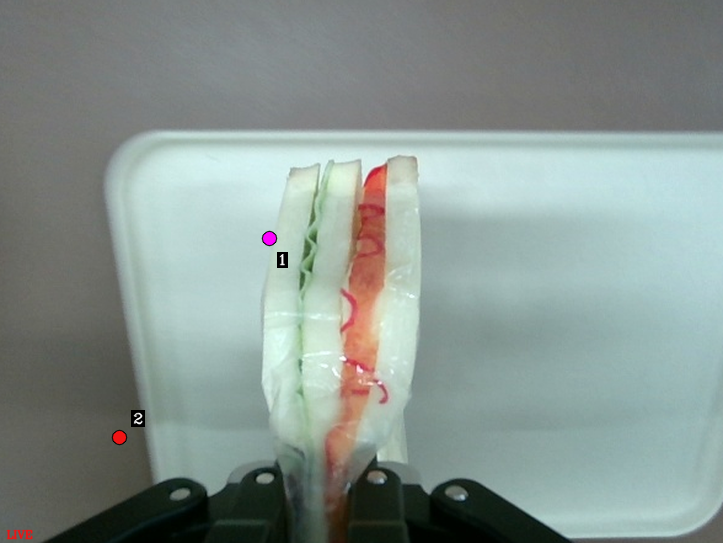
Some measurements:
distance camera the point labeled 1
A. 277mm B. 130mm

A.

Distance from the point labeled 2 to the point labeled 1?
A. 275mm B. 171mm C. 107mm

B.

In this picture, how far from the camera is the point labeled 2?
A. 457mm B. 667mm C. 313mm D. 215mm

C.

